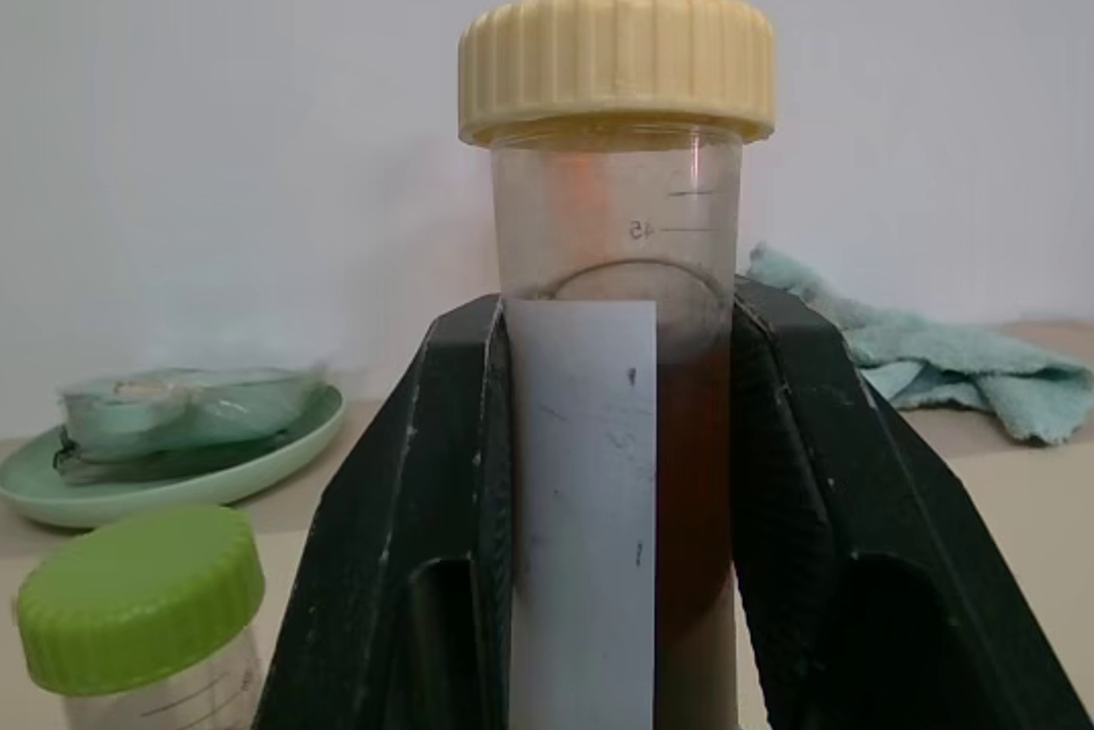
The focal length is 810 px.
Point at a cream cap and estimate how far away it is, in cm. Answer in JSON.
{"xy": [600, 50], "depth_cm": 6.9}
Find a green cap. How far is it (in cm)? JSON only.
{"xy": [140, 598], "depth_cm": 11.6}
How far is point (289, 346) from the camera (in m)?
0.57
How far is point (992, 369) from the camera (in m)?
0.45
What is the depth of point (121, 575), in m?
0.12
